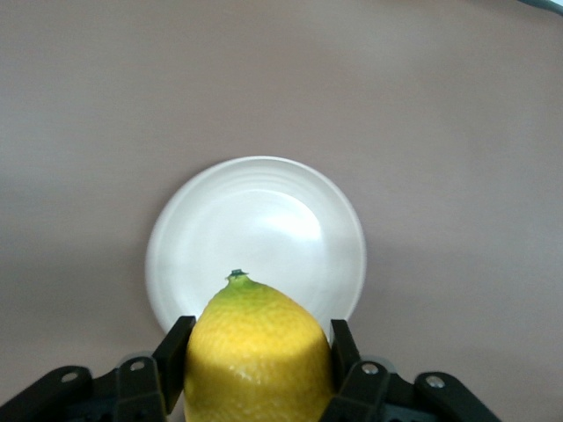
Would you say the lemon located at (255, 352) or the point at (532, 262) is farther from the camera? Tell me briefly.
The more distant is the point at (532, 262).
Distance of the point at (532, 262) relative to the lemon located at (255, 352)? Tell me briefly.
Close to 17.0 in.
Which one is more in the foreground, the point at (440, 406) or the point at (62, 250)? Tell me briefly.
The point at (440, 406), I think.
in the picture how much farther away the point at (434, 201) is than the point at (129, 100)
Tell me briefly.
Estimated 3.3 in.
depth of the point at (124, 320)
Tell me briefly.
The point at (124, 320) sits about 11.7 in away.
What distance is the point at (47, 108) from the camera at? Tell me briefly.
About 10.8 in from the camera.
